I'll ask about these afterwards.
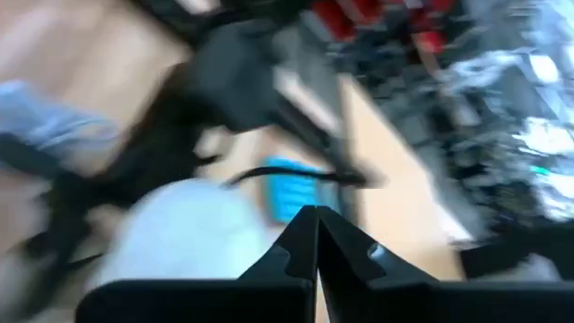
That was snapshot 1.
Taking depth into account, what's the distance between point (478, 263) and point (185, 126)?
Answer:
roughly 127.3 centimetres
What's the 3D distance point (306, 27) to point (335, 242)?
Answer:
roughly 326.9 centimetres
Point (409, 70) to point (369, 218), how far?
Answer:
roughly 324.4 centimetres
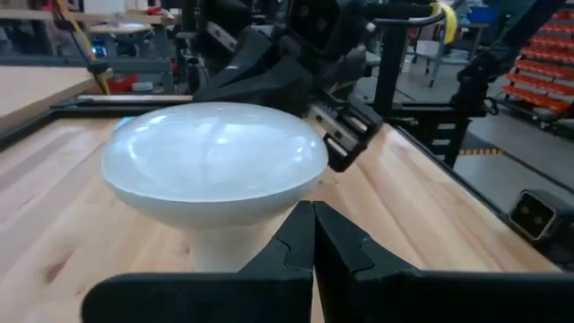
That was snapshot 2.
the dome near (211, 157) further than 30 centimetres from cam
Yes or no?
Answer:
no
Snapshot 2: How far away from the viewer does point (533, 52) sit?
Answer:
roughly 301.1 centimetres
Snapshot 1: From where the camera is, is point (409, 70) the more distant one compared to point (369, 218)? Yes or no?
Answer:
yes
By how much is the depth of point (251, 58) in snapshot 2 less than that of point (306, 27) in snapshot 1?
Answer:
281.0 centimetres
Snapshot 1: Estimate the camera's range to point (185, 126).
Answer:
roughly 21.6 centimetres
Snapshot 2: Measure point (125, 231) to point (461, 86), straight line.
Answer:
roughly 74.2 centimetres
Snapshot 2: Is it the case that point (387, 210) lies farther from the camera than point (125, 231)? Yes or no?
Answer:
yes
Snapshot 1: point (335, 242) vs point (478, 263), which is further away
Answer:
point (478, 263)
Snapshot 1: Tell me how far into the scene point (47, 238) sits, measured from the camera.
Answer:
roughly 19.1 centimetres
